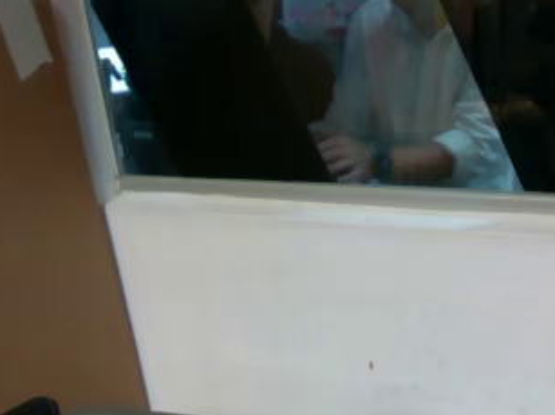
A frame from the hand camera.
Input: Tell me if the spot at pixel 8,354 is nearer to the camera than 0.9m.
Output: yes
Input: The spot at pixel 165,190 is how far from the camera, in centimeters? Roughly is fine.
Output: The depth of the spot at pixel 165,190 is 78cm.
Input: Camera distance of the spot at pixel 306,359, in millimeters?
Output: The distance from the camera to the spot at pixel 306,359 is 728mm.
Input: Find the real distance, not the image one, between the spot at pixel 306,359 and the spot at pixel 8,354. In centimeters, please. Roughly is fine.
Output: From the spot at pixel 306,359 to the spot at pixel 8,354 it is 33cm.
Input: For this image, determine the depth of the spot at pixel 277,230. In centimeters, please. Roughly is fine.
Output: The spot at pixel 277,230 is at a depth of 68cm.
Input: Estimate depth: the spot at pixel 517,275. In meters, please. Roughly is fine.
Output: The z-distance from the camera to the spot at pixel 517,275 is 0.58m.
